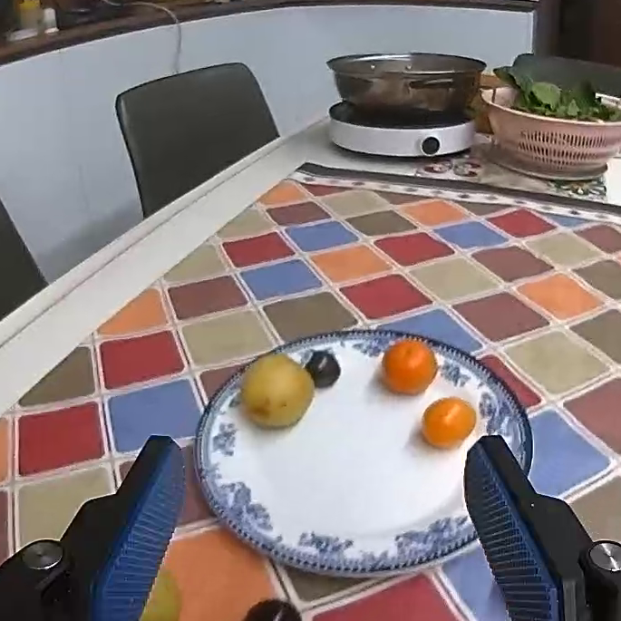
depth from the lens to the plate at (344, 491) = 32.3 centimetres
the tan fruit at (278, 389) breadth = 4.7 centimetres
